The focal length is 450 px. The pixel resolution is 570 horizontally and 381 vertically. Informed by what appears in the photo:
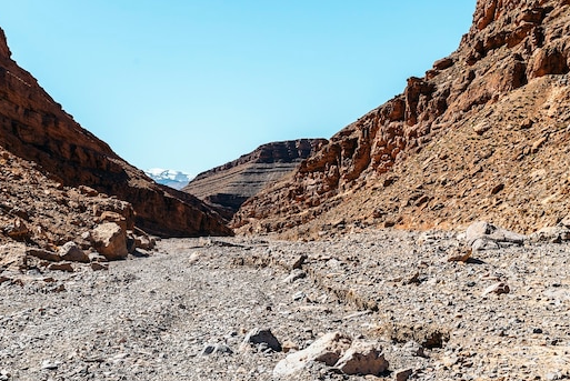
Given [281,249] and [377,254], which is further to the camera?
[281,249]

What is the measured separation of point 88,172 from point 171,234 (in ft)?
52.4

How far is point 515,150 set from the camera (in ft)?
102

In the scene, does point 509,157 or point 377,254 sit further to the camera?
point 509,157

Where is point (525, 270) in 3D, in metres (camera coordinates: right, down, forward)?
(6.75, 2.25, 12.63)

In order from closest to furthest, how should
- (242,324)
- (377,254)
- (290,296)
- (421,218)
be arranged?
1. (242,324)
2. (290,296)
3. (377,254)
4. (421,218)

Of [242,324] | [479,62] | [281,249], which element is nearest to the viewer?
[242,324]

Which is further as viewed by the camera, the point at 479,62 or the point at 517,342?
the point at 479,62

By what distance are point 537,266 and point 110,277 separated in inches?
663

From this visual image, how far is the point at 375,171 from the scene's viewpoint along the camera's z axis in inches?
2368

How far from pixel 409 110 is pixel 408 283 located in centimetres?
4488

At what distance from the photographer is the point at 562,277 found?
11548 mm

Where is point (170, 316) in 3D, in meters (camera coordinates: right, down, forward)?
(-3.22, 3.53, 12.71)

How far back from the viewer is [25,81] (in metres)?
58.7

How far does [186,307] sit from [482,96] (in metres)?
37.4

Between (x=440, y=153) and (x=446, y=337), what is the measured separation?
110ft

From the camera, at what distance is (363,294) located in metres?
12.6

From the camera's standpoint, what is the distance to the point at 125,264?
27868 millimetres

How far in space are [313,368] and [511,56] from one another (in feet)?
134

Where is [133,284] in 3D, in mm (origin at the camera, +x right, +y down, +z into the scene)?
(-6387, 3985, 19066)

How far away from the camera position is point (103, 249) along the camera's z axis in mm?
29746

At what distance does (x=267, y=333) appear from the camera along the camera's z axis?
9.37 meters

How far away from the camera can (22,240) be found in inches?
933
